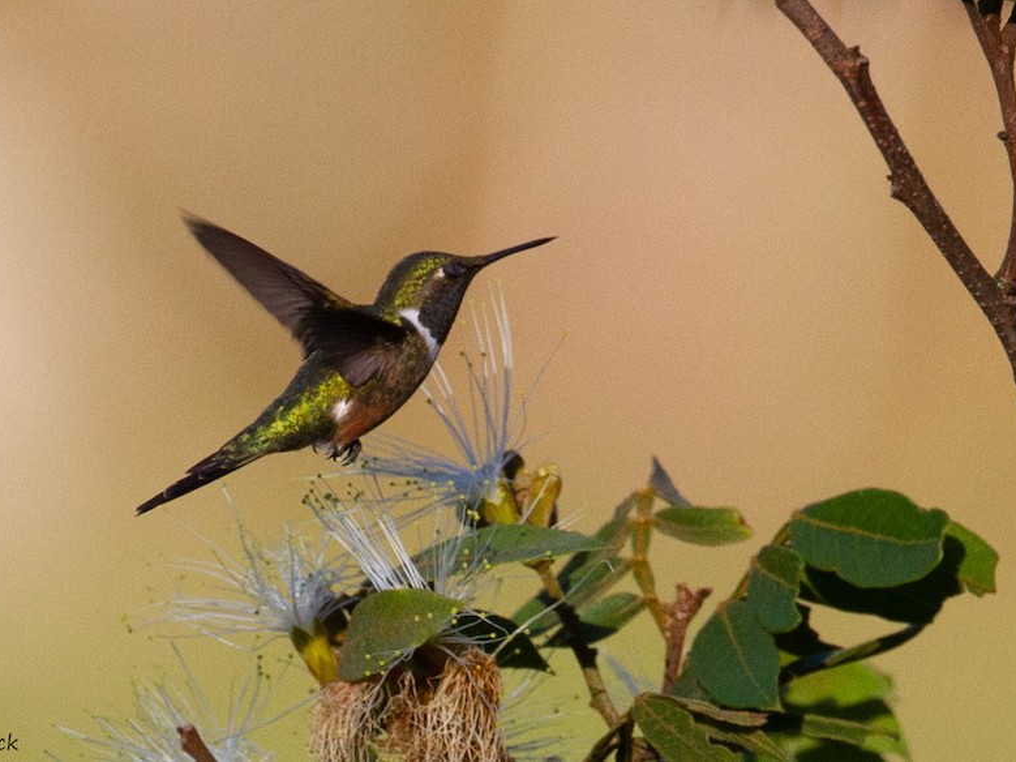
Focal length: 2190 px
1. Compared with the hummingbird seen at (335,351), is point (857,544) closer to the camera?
Yep.
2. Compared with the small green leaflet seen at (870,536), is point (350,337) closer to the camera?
Nope.
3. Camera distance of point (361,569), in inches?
11.6 inches.
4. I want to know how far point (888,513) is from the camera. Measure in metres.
0.286 metres.
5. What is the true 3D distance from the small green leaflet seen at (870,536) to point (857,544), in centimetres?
0.2 centimetres.
